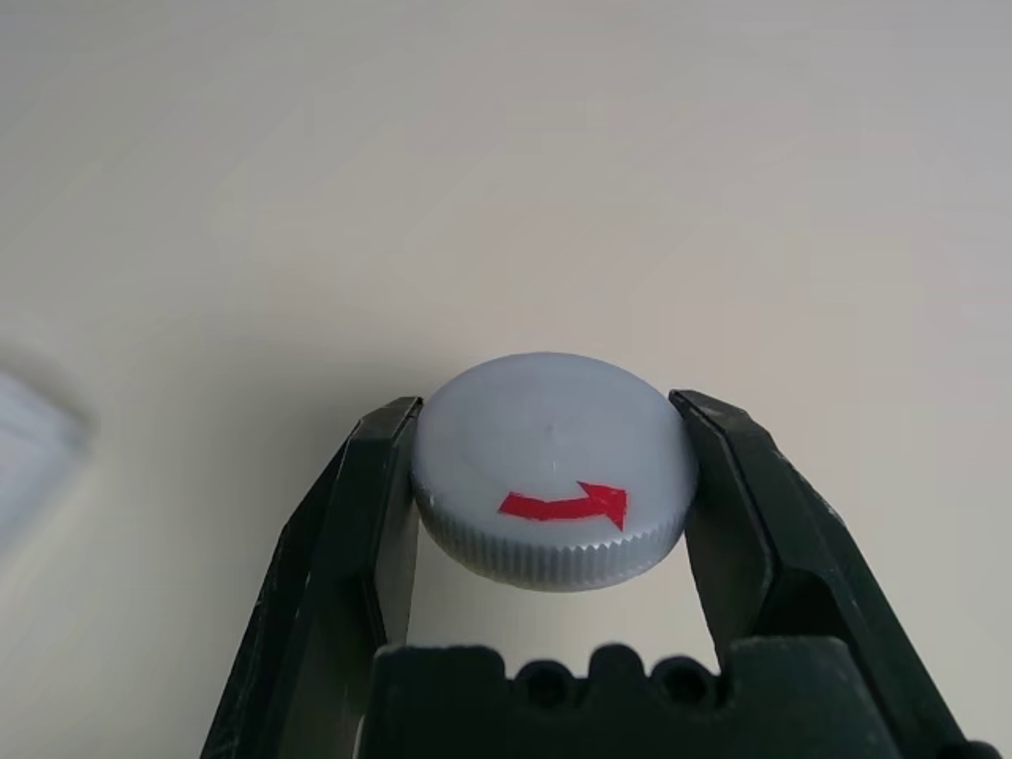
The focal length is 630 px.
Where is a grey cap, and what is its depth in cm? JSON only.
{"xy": [554, 470], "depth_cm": 10.5}
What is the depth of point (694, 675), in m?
0.06
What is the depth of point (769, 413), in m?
0.23
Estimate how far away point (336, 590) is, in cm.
7.7
